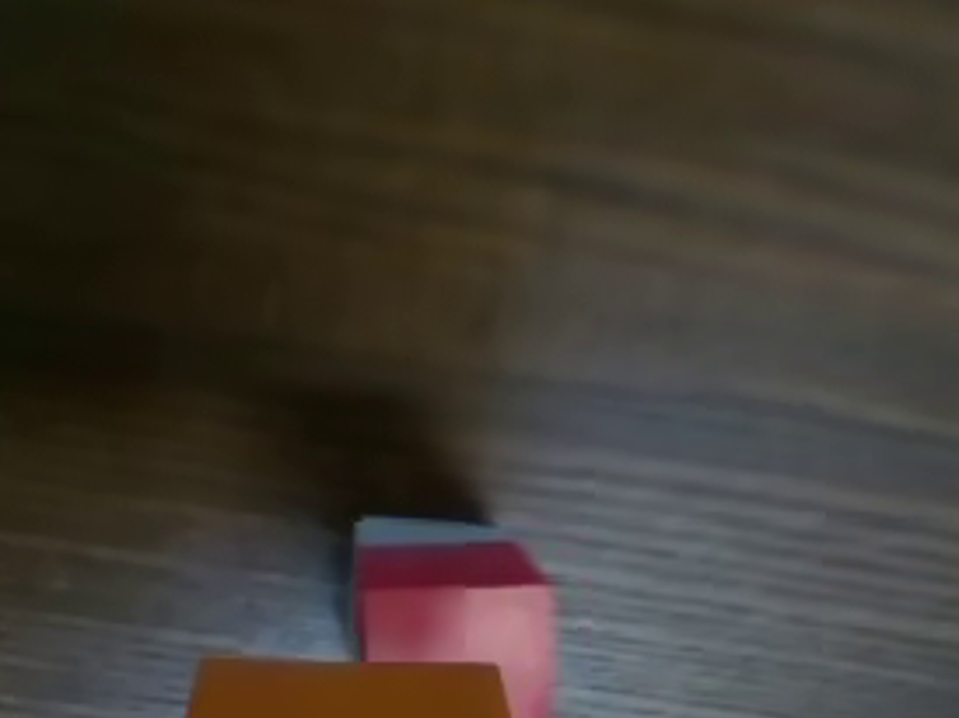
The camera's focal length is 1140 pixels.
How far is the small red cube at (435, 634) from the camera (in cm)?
15.4
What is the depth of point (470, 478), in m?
0.20
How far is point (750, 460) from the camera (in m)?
0.20
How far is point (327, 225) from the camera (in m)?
0.20
